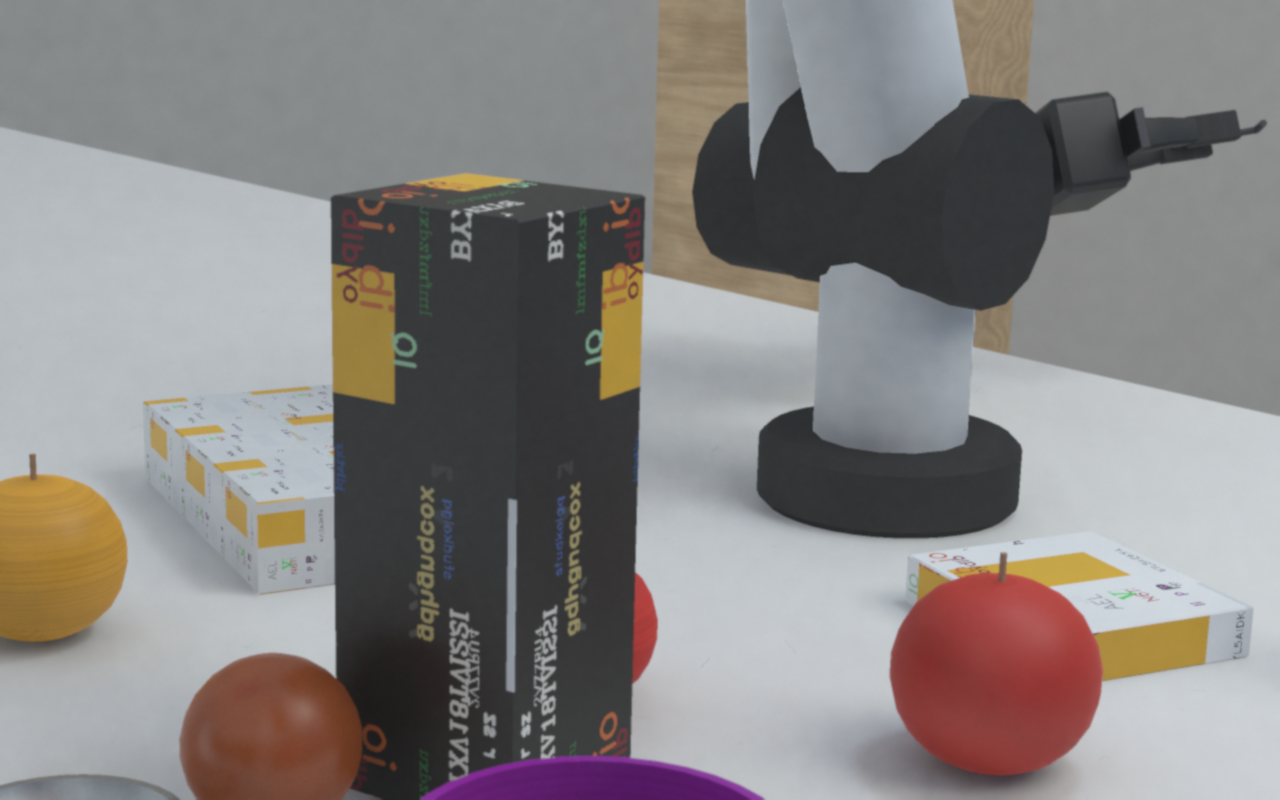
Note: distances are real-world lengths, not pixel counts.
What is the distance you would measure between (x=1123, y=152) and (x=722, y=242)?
0.23m

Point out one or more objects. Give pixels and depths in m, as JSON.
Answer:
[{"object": "box", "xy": [485, 472], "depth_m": 0.629}]

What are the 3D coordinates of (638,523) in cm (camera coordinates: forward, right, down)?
(98.0, -0.1, 5.8)

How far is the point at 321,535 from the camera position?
87.6 centimetres

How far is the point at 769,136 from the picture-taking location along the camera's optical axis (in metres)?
0.98

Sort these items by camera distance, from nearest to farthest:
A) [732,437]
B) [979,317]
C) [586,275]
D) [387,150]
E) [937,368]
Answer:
[586,275], [937,368], [732,437], [979,317], [387,150]

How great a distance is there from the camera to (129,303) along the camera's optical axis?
56.88 inches

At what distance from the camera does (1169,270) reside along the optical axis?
10.786 feet

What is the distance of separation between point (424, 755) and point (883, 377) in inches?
14.94

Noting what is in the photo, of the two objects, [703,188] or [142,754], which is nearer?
[142,754]

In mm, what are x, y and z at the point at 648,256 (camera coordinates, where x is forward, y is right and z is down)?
(3633, 15, -252)

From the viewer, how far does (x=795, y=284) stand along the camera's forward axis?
8.204 ft

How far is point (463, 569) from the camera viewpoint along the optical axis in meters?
0.64

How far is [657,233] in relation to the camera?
267.0cm

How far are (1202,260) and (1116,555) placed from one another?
249.6 cm

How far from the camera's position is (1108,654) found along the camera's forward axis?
796mm

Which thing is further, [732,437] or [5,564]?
[732,437]

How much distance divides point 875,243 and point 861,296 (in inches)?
1.22
